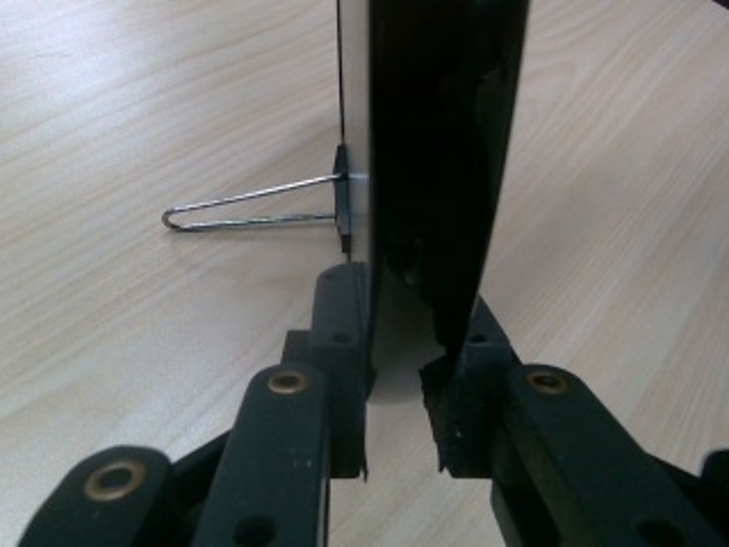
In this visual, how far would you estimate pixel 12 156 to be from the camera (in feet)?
0.644

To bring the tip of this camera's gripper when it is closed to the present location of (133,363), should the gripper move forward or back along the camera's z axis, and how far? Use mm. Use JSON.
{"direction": "forward", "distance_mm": 52}

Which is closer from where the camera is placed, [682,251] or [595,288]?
[595,288]

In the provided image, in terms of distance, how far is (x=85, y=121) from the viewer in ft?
0.700

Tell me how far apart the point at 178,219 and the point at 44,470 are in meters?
0.100

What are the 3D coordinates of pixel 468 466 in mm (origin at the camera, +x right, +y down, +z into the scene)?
(17, 32, 82)

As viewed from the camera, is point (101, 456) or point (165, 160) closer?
point (101, 456)

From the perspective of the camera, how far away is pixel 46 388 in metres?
0.156

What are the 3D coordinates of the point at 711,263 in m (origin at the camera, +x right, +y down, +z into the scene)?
(0.173, -0.005, 0.253)

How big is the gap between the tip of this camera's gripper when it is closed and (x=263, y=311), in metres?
0.084

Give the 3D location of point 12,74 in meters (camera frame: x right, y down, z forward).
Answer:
(-0.162, -0.092, 0.218)

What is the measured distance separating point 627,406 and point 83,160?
0.802 ft

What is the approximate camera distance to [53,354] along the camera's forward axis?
0.529 ft

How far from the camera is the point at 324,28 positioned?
285mm

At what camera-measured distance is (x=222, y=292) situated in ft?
0.612

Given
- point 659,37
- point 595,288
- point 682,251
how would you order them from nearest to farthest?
point 595,288 < point 682,251 < point 659,37

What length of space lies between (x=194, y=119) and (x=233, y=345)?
115 mm

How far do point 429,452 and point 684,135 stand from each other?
10.22 inches

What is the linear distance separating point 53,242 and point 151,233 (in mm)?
35

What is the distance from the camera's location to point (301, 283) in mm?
196

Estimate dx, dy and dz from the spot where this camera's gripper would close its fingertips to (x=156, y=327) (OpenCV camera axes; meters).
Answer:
(-0.079, 0.012, 0.060)

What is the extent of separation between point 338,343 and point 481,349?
0.023m

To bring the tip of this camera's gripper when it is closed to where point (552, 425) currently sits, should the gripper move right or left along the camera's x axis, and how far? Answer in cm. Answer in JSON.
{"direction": "right", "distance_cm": 2.0}

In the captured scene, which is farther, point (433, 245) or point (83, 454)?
point (83, 454)

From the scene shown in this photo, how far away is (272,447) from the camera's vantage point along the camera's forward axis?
0.060m

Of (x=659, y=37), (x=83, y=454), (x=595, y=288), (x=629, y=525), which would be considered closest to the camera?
(x=629, y=525)

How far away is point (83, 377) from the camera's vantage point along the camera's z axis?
6.30 inches
